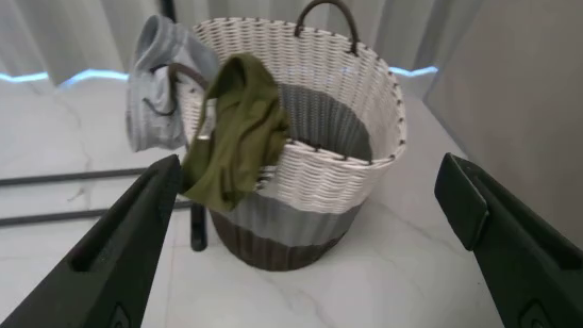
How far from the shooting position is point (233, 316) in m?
0.735

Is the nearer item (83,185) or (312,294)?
(312,294)

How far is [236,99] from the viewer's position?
45.1cm

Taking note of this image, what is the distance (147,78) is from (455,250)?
839 millimetres

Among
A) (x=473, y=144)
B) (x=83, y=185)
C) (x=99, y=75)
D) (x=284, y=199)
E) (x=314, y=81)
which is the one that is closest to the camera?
(x=284, y=199)

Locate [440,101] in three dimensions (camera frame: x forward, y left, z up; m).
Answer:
(1.319, -0.563, 0.235)

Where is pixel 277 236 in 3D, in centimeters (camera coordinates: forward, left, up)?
(67.1, 2.9, -14.3)

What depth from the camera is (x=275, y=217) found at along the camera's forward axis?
616mm

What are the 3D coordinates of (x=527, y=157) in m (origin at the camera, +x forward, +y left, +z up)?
(0.978, -0.662, 0.019)

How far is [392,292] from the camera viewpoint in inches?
31.82

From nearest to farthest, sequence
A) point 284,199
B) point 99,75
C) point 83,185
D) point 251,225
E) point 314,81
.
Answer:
1. point 284,199
2. point 251,225
3. point 314,81
4. point 83,185
5. point 99,75

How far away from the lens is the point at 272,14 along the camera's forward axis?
4.158 ft

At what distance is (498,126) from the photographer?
3.513 ft

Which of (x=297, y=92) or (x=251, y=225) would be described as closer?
(x=251, y=225)

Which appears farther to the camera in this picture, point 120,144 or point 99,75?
point 99,75

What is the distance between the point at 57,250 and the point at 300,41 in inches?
29.57

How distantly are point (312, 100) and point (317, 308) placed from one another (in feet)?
1.556

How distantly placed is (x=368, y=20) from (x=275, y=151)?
105.5 cm

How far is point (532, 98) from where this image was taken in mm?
962

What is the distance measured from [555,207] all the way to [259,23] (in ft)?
2.878

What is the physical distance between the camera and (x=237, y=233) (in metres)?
0.734

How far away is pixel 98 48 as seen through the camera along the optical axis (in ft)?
4.222

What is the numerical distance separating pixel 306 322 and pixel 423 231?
1.367 ft
